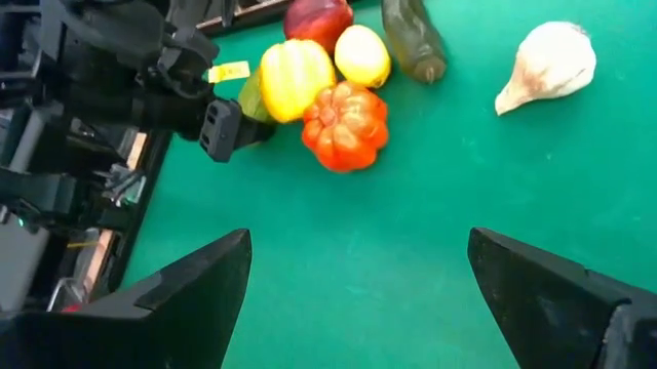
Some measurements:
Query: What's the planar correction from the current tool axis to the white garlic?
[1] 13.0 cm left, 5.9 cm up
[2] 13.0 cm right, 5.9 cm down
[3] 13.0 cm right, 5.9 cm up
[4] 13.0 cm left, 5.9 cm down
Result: [3]
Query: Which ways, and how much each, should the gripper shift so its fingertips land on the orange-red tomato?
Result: 0.1 cm left, 0.5 cm up, 19.0 cm forward
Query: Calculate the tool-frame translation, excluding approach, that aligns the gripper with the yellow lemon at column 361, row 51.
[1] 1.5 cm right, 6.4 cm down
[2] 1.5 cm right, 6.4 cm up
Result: [2]
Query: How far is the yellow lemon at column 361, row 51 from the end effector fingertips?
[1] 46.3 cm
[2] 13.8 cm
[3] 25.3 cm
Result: [3]
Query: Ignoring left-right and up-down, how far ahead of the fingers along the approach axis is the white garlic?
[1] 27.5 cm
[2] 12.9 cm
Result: [2]
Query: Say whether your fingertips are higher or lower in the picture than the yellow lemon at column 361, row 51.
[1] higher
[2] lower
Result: [2]
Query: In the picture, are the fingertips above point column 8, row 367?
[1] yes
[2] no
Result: [1]
